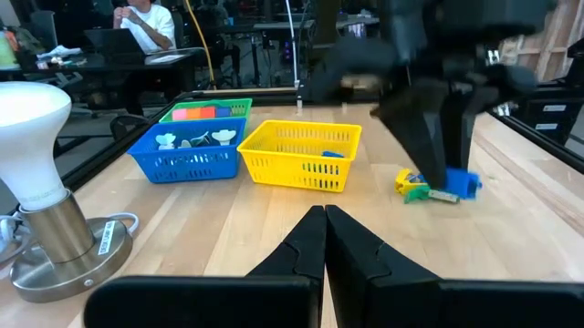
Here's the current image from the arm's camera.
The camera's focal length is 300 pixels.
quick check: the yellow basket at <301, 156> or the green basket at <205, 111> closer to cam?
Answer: the yellow basket
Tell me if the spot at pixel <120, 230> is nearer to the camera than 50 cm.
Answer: yes
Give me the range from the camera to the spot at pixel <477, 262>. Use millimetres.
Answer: roughly 269 mm
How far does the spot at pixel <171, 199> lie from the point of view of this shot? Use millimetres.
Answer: roughly 387 mm
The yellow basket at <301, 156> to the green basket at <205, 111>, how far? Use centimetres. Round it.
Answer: roughly 27 cm
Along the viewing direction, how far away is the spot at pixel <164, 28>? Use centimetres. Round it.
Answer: roughly 215 cm
